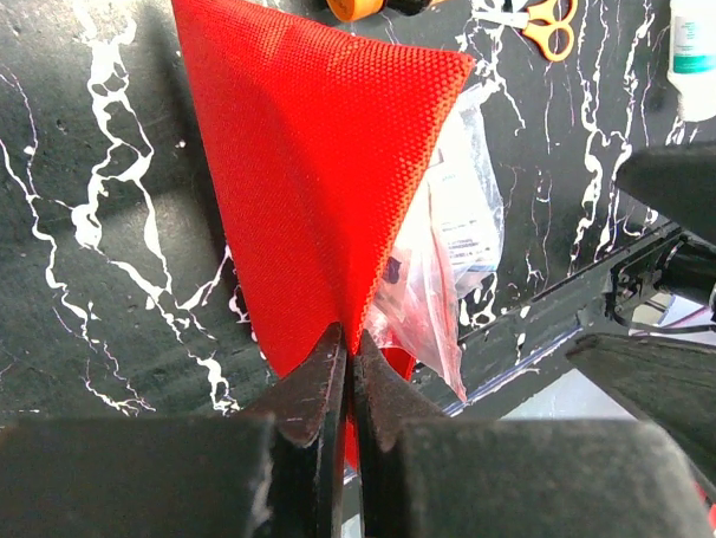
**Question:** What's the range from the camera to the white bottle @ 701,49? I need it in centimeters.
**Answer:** Maybe 35.7 centimeters.

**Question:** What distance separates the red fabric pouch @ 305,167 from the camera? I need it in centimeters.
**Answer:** 11.7 centimeters from the camera.

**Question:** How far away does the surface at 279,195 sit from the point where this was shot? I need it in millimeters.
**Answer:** Maybe 137 millimeters.

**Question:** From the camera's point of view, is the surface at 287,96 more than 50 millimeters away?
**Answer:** yes

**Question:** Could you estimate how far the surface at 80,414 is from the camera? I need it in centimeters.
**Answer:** Estimated at 24.1 centimeters.

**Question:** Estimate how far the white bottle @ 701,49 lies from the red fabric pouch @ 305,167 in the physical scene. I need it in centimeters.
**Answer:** Somewhere around 39.5 centimeters.

